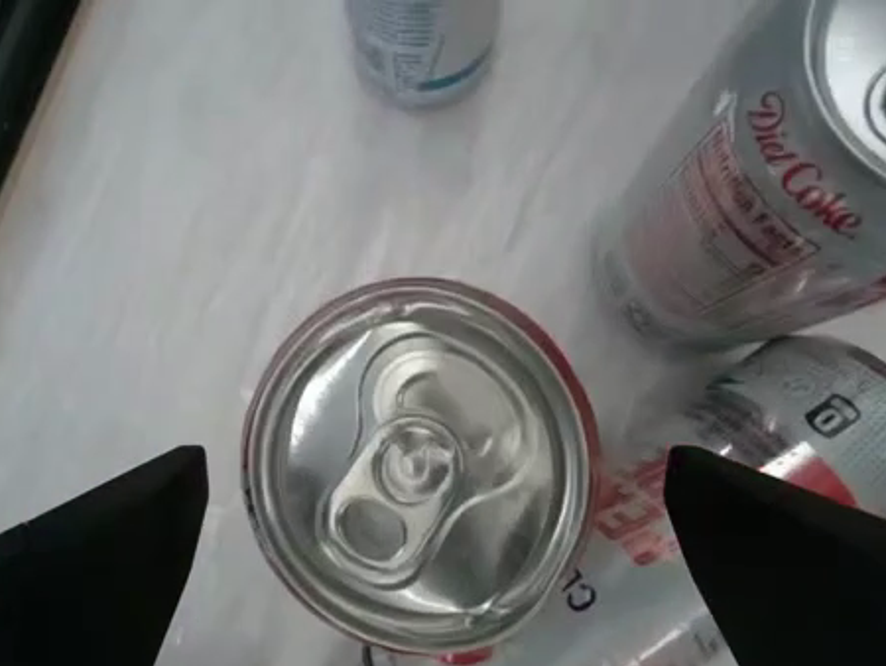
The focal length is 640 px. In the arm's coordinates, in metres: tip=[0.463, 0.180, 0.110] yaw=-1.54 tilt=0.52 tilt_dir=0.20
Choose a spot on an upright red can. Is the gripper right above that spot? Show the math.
Upright red can: pixel (414, 473)
Spot straight below the gripper: (430, 472)
Offset right in the image ≈ -0.002 m
Offset up in the image ≈ 0.000 m
Image right, in the arm's axes = (cos(yaw), sin(yaw)) = (cos(-1.54), sin(-1.54)) = (0.031, -1.000)
Image up, in the arm's axes = (-sin(yaw), cos(yaw)) = (1.000, 0.031)
Move = offset right × image right + offset up × image up = -0.002 × (0.031, -1.000) + 0.000 × (1.000, 0.031) = (0.000, 0.002) m
New position = tip + move = (0.463, 0.180) + (0.000, 0.002) = (0.463, 0.182) m
Length of the move = √(0.000² + 0.002²) = 0.002 m
Lined up (within 0.02 m)? 0.002 < 0.02, so yes
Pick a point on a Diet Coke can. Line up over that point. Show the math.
Diet Coke can: pixel (812, 160)
Spot straight below the gripper: (430, 472)
Offset right in the image ≈ 0.065 m
Offset up in the image ≈ 0.050 m
Image right, in the arm's axes = (cos(yaw), sin(yaw)) = (cos(-1.54), sin(-1.54)) = (0.031, -1.000)
Image up, in the arm's axes = (-sin(yaw), cos(yaw)) = (1.000, 0.031)
Move = offset right × image right + offset up × image up = 0.065 × (0.031, -1.000) + 0.050 × (1.000, 0.031) = (0.052, -0.063) m
New position = tip + move = (0.463, 0.180) + (0.052, -0.063) = (0.515, 0.117) m
Length of the move = √(0.052² + (-0.063)²) = 0.082 m
Lined up before moving (within 0.02 m)? 0.082 ≥ 0.02, so no
